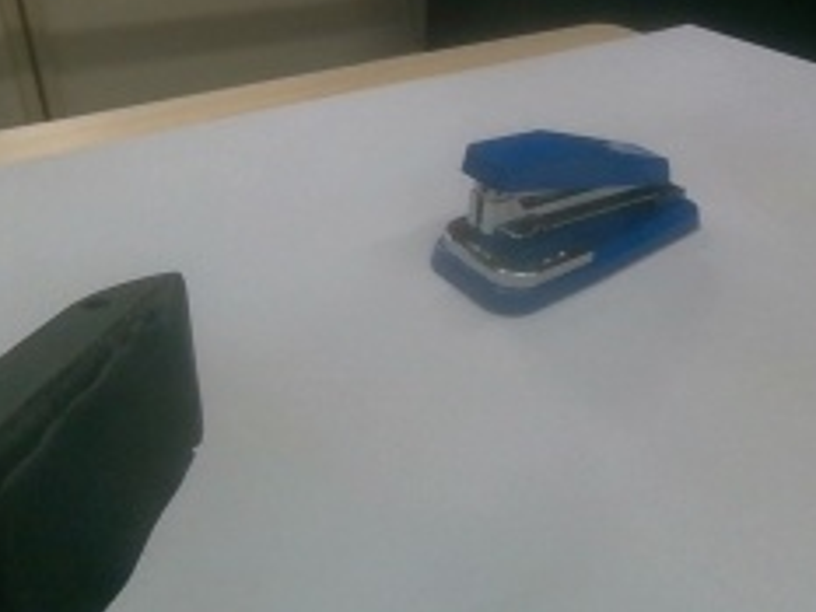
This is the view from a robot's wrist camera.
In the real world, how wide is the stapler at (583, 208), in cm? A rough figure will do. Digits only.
7
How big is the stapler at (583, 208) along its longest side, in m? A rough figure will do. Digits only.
0.11
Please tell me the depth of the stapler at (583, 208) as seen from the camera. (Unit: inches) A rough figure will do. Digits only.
13
